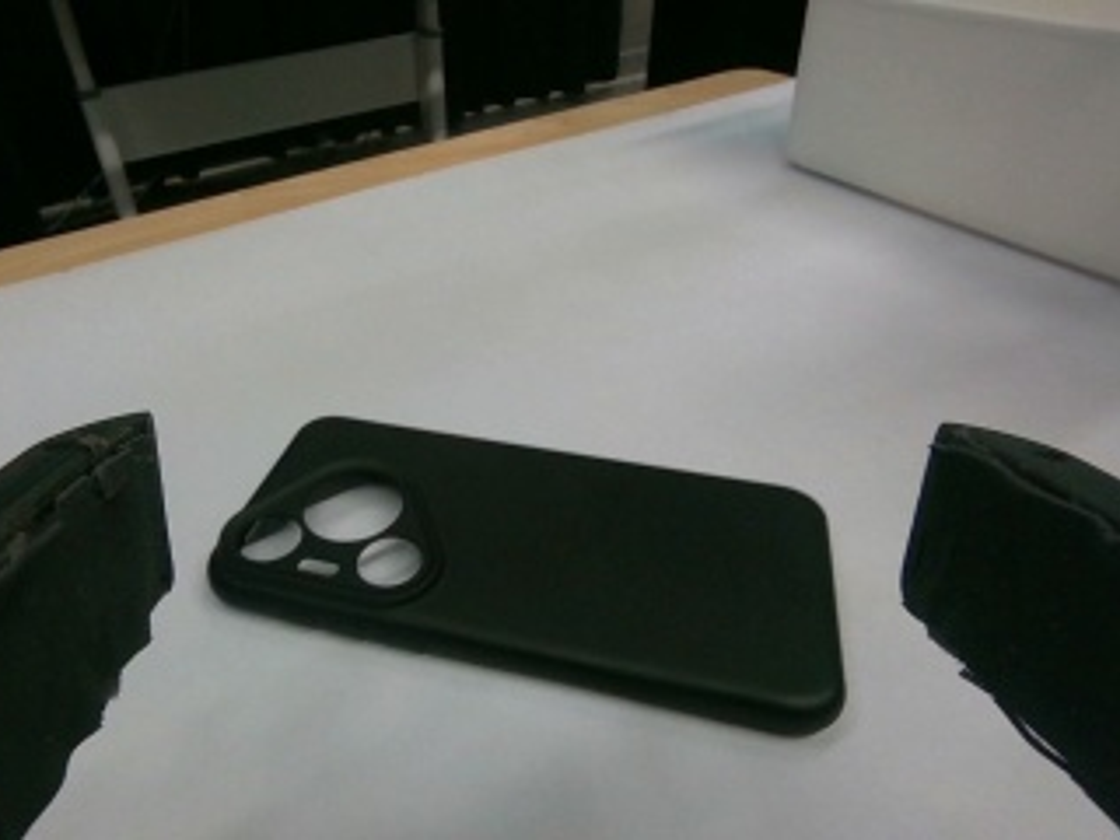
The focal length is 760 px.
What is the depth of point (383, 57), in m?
1.735
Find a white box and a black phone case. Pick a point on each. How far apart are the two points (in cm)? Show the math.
White box: pixel (1009, 113), depth ~ 33.4 cm
Black phone case: pixel (628, 579), depth ~ 19.9 cm
Offset in the image plane ~ 26.7 cm
Depth offset = 33.4 - 19.9 = 13.5 cm
Straight-line distance = sqrt(offset in the image plane**2 + depth offset**2) = sqrt(26.7**2 + 13.5**2) = 29.9 cm
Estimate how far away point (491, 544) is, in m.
0.211
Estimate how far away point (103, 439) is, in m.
0.084
